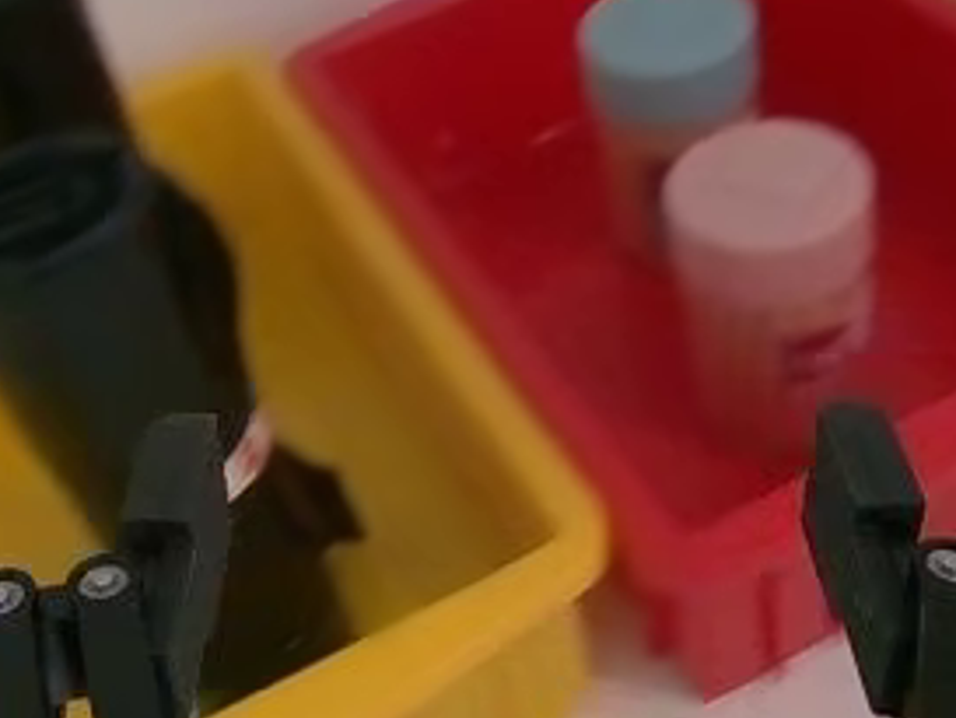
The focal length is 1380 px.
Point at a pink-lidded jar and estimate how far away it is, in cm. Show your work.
Location: (772, 201)
Endpoints: (768, 120), (768, 450)
Size in the image = 450 − 120 = 330 px
Actual size ≈ 9.0 cm
Depth = focal length × actual size / size in the image = 1380 × 9.0 / 330 = 37.6 cm
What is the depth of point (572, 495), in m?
0.305
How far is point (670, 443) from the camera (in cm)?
40.2
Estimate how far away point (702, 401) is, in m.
0.399
